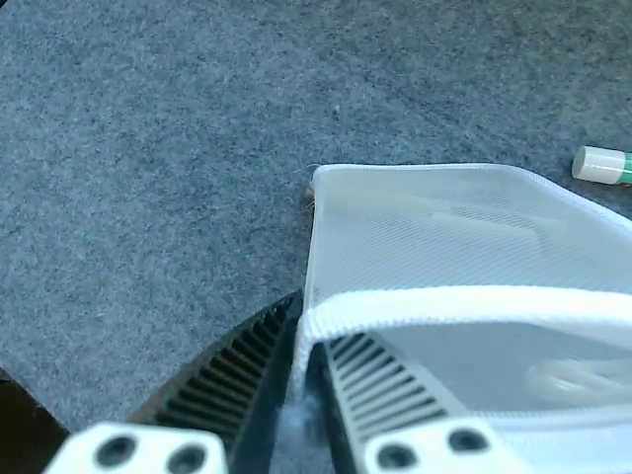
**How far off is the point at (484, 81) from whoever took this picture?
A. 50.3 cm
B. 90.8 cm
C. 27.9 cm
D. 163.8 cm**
C

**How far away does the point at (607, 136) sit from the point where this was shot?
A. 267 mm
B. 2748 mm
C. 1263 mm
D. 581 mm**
A

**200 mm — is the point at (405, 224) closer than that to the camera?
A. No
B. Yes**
A

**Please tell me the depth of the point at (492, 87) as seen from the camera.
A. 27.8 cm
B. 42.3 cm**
A

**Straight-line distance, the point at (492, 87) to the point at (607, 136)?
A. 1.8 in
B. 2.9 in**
B

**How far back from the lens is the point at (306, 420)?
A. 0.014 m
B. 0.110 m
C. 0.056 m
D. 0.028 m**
B

